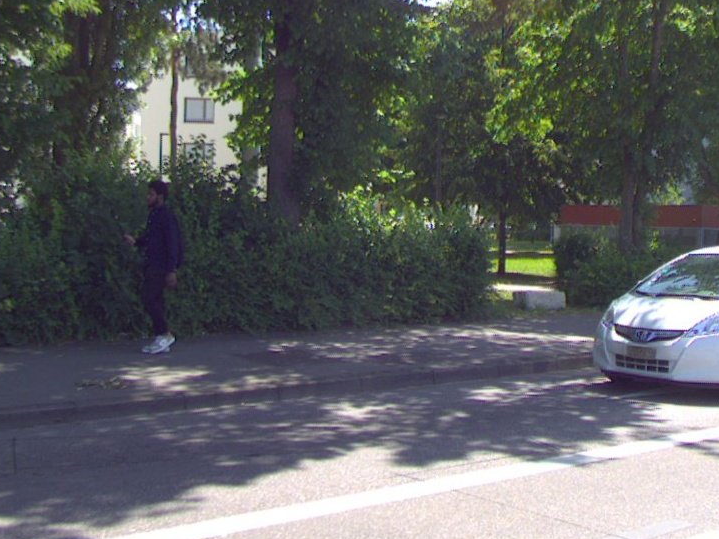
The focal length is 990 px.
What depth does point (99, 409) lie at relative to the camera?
8.37 meters

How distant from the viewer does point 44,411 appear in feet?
26.5

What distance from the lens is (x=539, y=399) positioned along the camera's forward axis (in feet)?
30.7

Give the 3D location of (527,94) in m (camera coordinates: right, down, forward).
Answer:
(3.51, -3.53, 20.68)

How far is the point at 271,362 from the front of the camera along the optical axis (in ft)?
34.3

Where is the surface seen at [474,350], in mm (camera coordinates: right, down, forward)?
(1400, 935, 12045)

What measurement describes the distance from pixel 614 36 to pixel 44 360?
14.1 meters

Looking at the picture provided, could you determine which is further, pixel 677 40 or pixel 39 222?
pixel 677 40

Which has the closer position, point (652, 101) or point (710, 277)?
point (710, 277)

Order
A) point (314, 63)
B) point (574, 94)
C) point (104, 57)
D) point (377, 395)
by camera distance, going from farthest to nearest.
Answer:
point (104, 57) > point (574, 94) > point (314, 63) > point (377, 395)

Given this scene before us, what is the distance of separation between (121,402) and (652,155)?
1343cm

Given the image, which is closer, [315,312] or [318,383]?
[318,383]

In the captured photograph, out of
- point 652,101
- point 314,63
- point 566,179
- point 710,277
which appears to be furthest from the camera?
point 566,179

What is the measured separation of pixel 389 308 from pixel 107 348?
15.3 feet

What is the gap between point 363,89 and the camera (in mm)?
15284

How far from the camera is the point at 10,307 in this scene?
454 inches

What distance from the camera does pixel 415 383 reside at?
34.3 feet

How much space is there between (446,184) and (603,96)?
43.6 ft

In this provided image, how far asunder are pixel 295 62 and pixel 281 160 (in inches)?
57.0

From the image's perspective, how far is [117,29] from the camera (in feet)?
93.1

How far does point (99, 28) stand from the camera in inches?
1095

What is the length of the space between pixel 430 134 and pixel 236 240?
1920cm

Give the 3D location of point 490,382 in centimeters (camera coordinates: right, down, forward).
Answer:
(138, 114, 1051)
